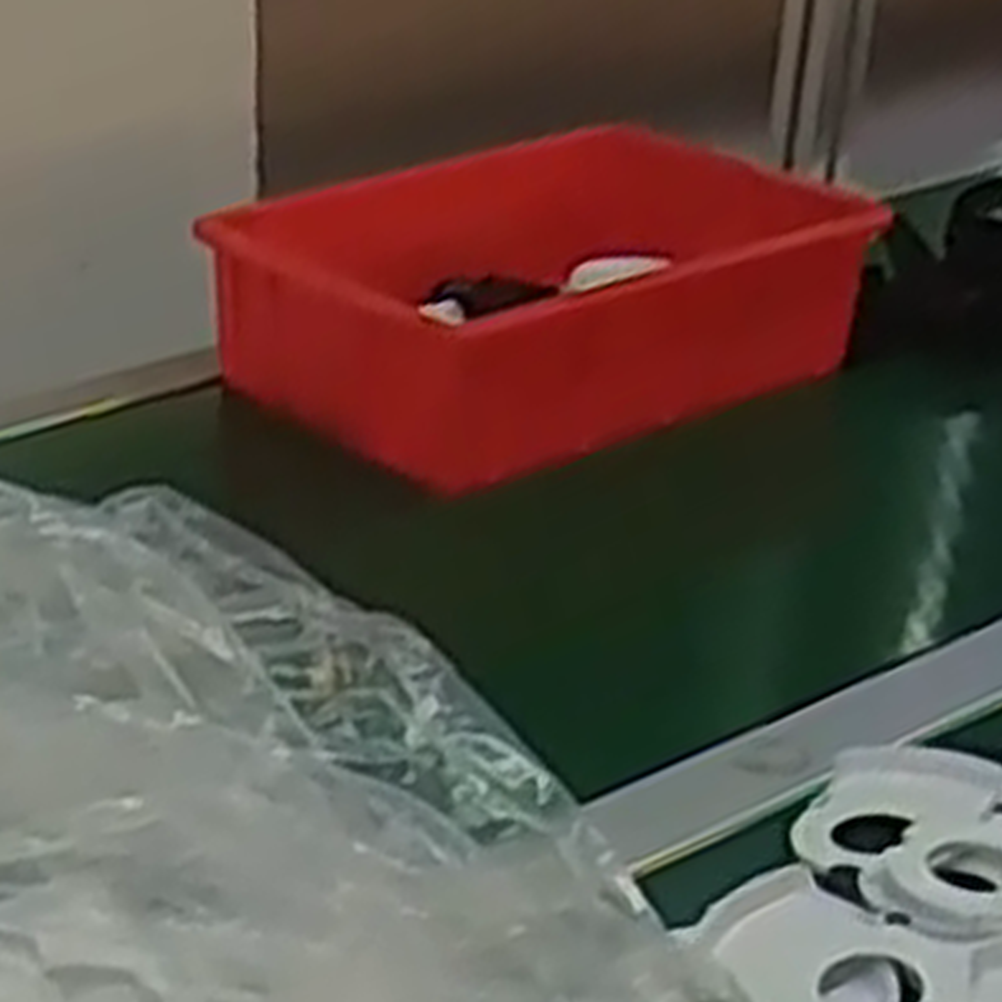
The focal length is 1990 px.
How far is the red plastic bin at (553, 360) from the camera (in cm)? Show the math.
Edge pixels: (222, 373), (889, 225)
True size ≈ 34.1 cm
Apparent size = √((889 - 222)² + (373 - 225)²) = 683 px
Distance from the camera = focal length · true size / apparent size = 1990 · 34.1 / 683 = 99.4 cm
